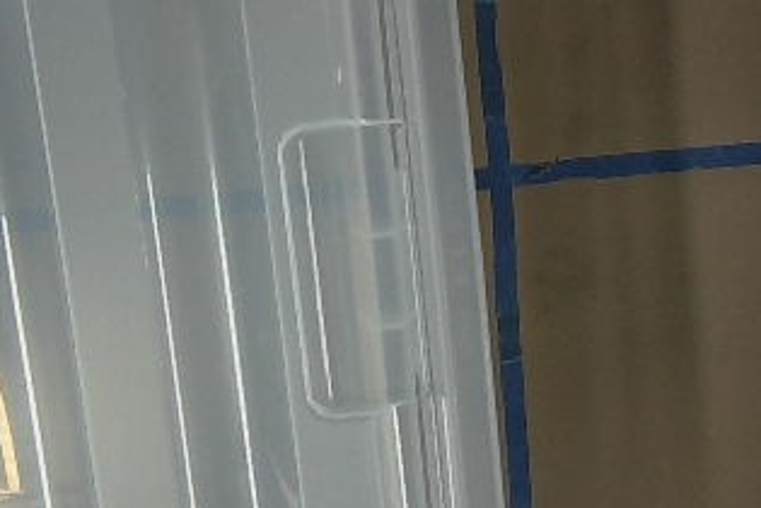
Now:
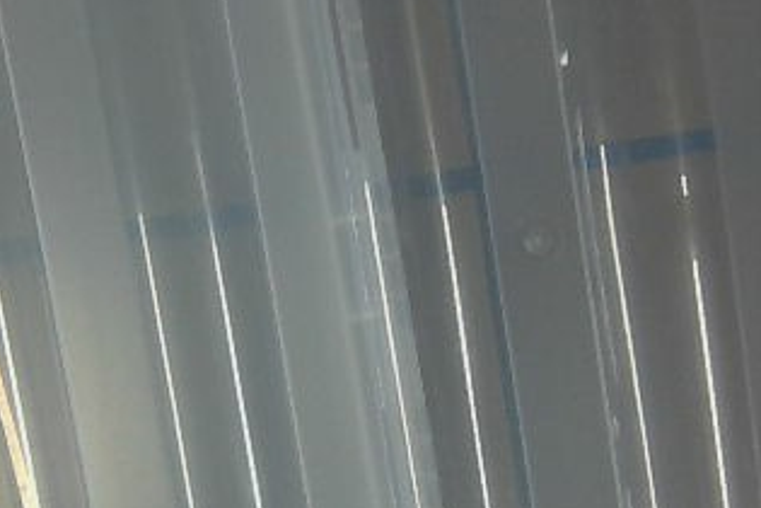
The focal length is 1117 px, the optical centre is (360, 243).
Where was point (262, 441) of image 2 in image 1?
[260, 415]
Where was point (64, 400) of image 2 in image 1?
[71, 366]
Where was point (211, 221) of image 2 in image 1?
[221, 202]
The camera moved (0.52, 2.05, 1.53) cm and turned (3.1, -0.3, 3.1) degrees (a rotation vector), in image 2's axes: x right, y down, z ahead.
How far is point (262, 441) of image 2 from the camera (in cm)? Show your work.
Same point in image 1: (260, 415)
Lens distortion: small
Corrected for the turn = (260, 415) rotated by (-3.1, 0.3, -3.1) degrees = (276, 482)
Shift in y = 482 - 441 = 41 px
Pixels from centre = 482 - 243 = 239 px
Depth = (focal length × move down - pixels from centre × move ahead) / shift = (1117 × 2.05 - 239 × 1.53) / 41 = (2289.85 - 365.67) / 41 = 1924.18 / 41 = 46.9 cm
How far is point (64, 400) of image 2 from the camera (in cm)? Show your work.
Same point in image 1: (71, 366)
Lens distortion: small
Corrected for the turn = (71, 366) rotated by (-3.1, 0.3, -3.1) degrees = (84, 443)
Shift in y = 443 - 400 = 43 px
Pixels from centre = 443 - 243 = 200 px
Depth = (focal length × move down - pixels from centre × move ahead) / shift = (1117 × 2.05 - 200 × 1.53) / 43 = (2289.85 - 306) / 43 = 1983.85 / 43 = 46.1 cm
